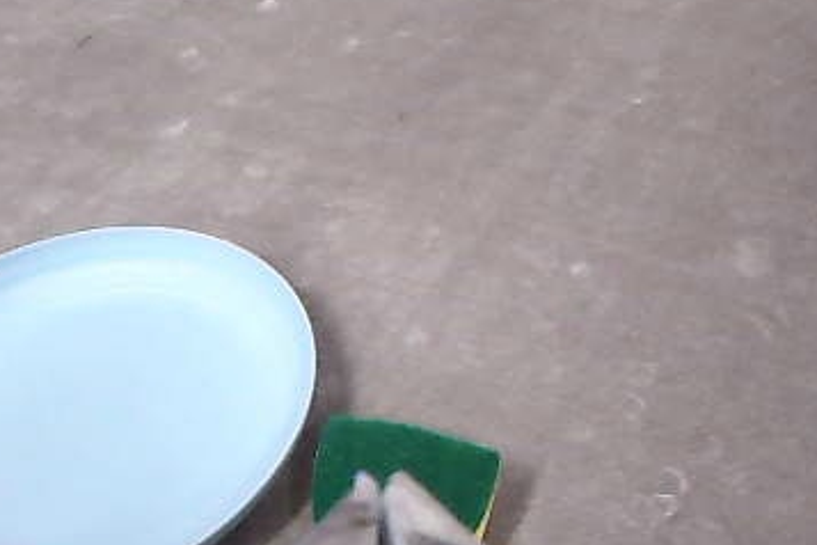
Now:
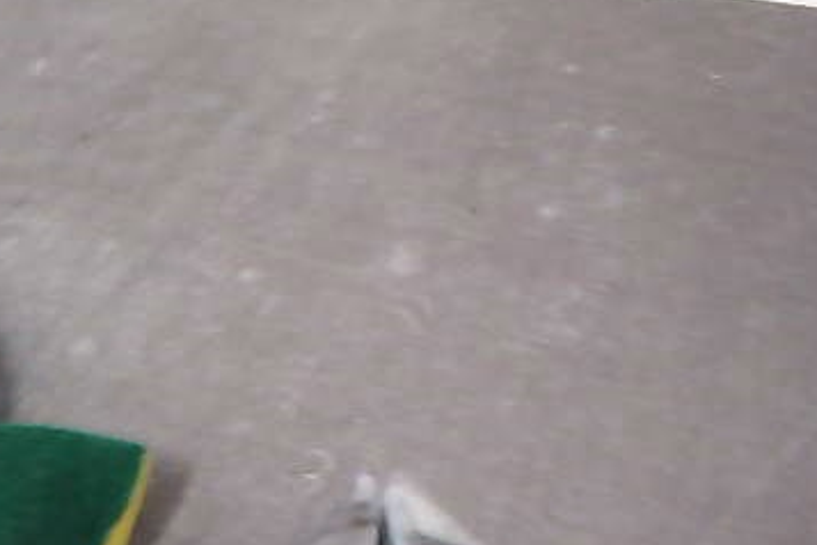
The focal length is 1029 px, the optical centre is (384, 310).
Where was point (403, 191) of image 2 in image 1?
[744, 182]
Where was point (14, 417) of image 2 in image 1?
[356, 406]
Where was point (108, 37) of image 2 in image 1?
[418, 12]
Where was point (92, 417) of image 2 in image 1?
[431, 413]
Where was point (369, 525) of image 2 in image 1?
on the gripper
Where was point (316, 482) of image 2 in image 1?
[671, 502]
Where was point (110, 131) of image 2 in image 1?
[427, 111]
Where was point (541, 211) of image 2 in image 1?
out of view
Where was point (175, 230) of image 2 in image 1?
[499, 218]
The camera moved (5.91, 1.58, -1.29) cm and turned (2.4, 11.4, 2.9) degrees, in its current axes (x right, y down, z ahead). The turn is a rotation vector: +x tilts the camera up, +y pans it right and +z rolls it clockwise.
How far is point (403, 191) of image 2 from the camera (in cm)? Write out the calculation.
Match in image 1: (744, 182)
Lens distortion: small
Without the rotation = (744, 182) rotated by (-2.4, -11.4, -2.9) degrees = (520, 219)
Disparity in x = 520 − 403 = 117 px
Pixels from centre = 520 − 384 = 136 px
Depth = (focal length × move right − pixels from centre × move ahead) ÷ disparity = (1029 × 5.91 − 136 × (-1.29)) ÷ 117 = (6081.39 − (-175.44)) ÷ 117 = 6256.83 ÷ 117 = 53.5 cm
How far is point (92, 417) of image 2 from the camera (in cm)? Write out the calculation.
Match in image 1: (431, 413)
Lens distortion: small
Without the rotation = (431, 413) rotated by (-2.4, -11.4, -2.9) degrees = (231, 461)
Disparity in x = 231 − 92 = 139 px
Pixels from centre = 231 − 384 = -153 px
Depth = (focal length × move right − pixels from centre × move ahead) ÷ disparity = (1029 × 5.91 − (-153) × (-1.29)) ÷ 139 = (6081.39 − 197.37) ÷ 139 = 5884.02 ÷ 139 = 42.3 cm
